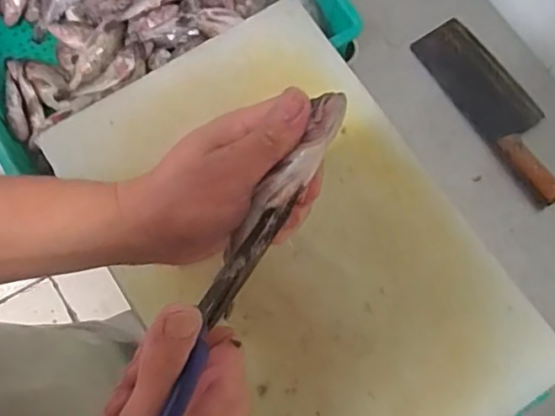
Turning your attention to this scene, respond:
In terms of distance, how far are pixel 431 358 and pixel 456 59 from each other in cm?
49.7

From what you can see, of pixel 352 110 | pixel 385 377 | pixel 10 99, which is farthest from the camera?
pixel 10 99

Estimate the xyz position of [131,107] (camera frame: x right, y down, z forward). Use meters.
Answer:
(-0.183, -0.124, 0.727)

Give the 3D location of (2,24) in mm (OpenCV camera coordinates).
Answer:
(-408, -269, 868)

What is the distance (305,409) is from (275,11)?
1.659ft

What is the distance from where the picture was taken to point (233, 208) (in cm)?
33.5

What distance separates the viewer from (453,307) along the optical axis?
2.111 ft

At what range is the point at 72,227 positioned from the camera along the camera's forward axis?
355mm

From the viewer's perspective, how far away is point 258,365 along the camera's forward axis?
2.086ft

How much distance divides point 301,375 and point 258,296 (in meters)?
0.102

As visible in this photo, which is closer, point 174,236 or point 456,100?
point 174,236

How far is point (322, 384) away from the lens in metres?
0.628

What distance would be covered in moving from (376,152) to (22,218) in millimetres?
466

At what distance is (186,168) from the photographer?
0.335 metres

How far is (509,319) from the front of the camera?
2.117ft

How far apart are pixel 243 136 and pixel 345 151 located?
1.273 ft

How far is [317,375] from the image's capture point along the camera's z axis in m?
0.633

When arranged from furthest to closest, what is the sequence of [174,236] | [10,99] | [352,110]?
[10,99] > [352,110] > [174,236]

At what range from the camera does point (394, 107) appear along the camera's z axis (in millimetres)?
891

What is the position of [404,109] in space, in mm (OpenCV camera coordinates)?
(195, -147, 885)

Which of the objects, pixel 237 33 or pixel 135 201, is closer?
pixel 135 201

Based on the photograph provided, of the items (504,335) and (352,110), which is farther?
(352,110)

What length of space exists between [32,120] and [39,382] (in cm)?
46.3
